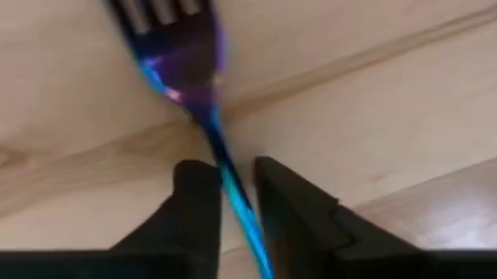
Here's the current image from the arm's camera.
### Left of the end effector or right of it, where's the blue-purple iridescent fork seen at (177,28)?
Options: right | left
left

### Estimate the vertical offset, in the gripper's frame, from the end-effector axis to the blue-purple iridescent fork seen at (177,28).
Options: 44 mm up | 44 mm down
44 mm up

